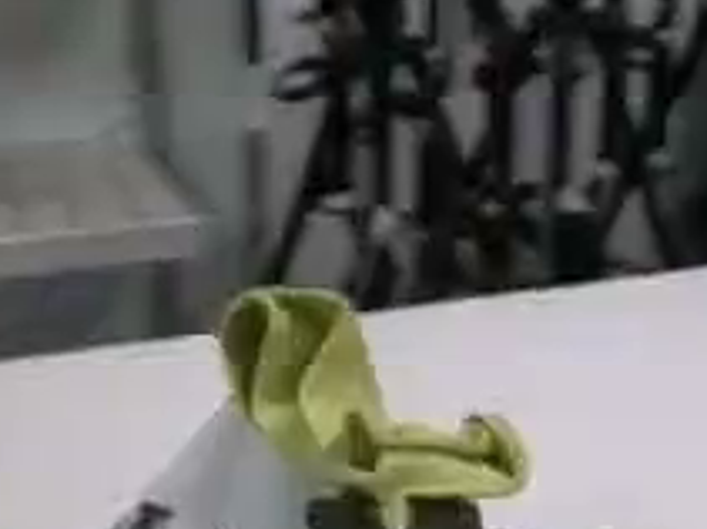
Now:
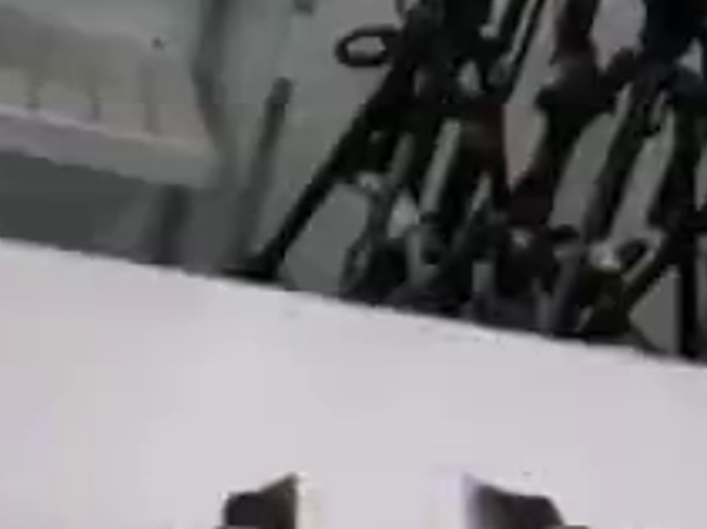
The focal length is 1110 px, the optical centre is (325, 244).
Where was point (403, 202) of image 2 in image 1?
[378, 208]
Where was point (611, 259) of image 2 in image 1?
[577, 200]
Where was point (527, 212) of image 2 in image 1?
[490, 181]
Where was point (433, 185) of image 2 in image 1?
[401, 184]
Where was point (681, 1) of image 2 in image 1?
out of view
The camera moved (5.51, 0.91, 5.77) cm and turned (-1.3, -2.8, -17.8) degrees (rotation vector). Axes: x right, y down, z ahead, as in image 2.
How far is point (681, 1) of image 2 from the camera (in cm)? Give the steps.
Same point in image 1: out of view, so can't triangulate
Depth by eye ~ 127.1 cm
